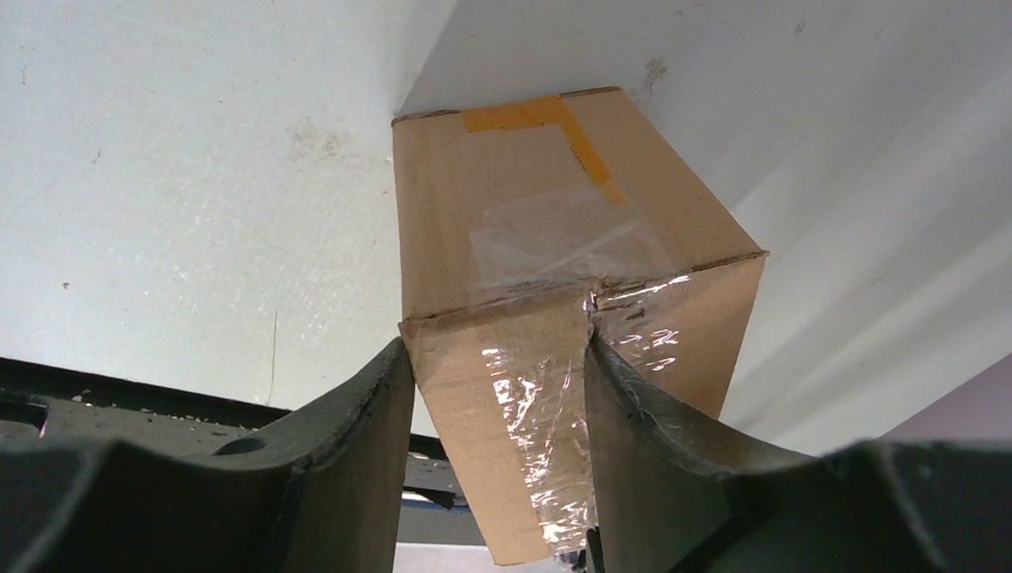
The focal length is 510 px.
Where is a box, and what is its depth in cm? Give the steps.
Location: (571, 235)
Edges: (408, 347), (753, 298)
Span in the image = sqrt((753 - 408)^2 + (347 - 298)^2) = 348 px
Physical span ≈ 10.0 cm
Depth = focal length * physical span / span in the image = 510 * 10.0 / 348 = 14.7 cm
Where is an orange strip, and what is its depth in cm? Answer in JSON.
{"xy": [538, 112], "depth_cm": 20.8}
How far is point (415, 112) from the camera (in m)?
0.209
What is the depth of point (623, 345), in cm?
14.9
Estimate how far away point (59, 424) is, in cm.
26.5
